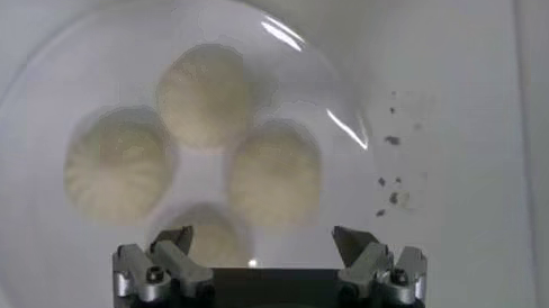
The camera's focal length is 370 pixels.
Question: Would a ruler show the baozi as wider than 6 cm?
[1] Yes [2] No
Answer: 1

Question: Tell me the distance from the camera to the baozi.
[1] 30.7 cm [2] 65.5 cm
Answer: 1

